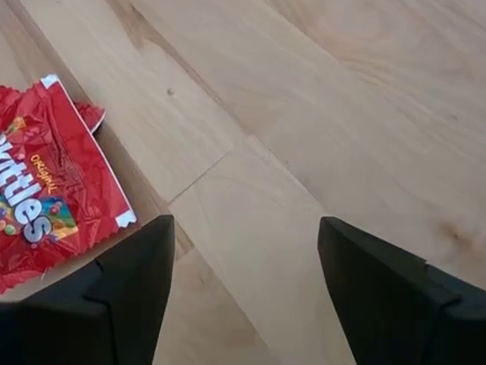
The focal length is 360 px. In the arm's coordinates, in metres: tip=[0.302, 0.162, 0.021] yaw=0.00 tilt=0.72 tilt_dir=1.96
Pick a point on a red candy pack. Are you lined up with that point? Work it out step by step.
Red candy pack: at (26, 199)
Where the gripper would land if lowered vertically: (270, 236)
Error right in the picture ≈ -0.094 m
Error up in the picture ≈ 0.014 m
Picture right, in the arm's axes = (cos(yaw), sin(yaw)) = (cos(0.00), sin(0.00)) = (1.000, 0.000)
Picture up, in the arm's axes = (-sin(yaw), cos(yaw)) = (0.000, 1.000)
Move = error right × picture right + error up × picture up = -0.094 × (1.000, 0.000) + 0.014 × (0.000, 1.000) = (-0.094, 0.014) m
Target = tip + move = (0.302, 0.162) + (-0.094, 0.014) = (0.208, 0.176) m
Length of the move = √((-0.094)² + 0.014²) = 0.095 m
Lined up (within 0.02 m)? 0.095 ≥ 0.02, so no
